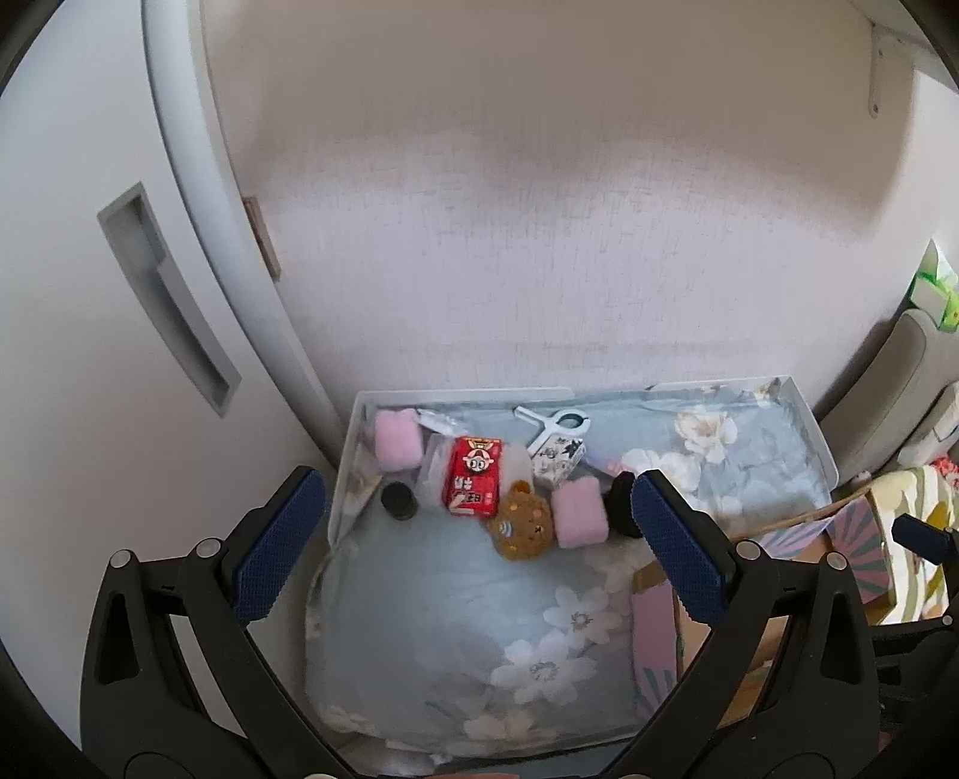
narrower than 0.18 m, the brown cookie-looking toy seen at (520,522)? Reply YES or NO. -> YES.
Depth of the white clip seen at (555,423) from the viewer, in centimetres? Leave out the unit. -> 46
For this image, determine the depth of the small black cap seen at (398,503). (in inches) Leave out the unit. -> 15
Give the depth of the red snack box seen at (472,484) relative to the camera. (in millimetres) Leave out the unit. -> 393
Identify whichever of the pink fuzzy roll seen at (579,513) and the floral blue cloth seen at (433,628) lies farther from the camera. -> pink fuzzy roll
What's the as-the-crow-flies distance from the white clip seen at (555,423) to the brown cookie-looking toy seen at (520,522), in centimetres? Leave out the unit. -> 15
